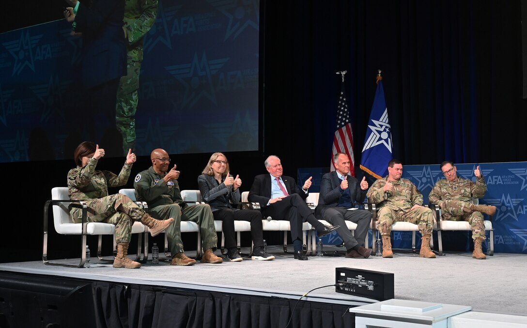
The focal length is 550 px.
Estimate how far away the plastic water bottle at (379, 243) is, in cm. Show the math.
Opposite edges: (379, 234), (378, 256)
True size: about 22.8 cm
Size in the image = sqrt((379 - 378)^2 + (256 - 234)^2) = 22 px
Distance from the camera = focal length * true size / size in the image = 550 * 22.8 / 22 = 570.0 cm
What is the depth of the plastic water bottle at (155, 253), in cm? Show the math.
Opposite edges: (154, 242), (155, 264)
True size: about 18.4 cm
Size in the image = sqrt((155 - 154)^2 + (264 - 242)^2) = 22 px
Distance from the camera = focal length * true size / size in the image = 550 * 18.4 / 22 = 460.0 cm
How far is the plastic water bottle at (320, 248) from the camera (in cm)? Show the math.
Opposite edges: (319, 237), (320, 256)
True size: about 19.6 cm
Size in the image = sqrt((320 - 319)^2 + (256 - 237)^2) = 19 px
Distance from the camera = focal length * true size / size in the image = 550 * 19.6 / 19 = 567.4 cm
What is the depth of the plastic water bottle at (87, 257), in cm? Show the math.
Opposite edges: (87, 245), (86, 267)
True size: about 18.1 cm
Size in the image = sqrt((87 - 86)^2 + (267 - 245)^2) = 22 px
Distance from the camera = focal length * true size / size in the image = 550 * 18.1 / 22 = 452.5 cm
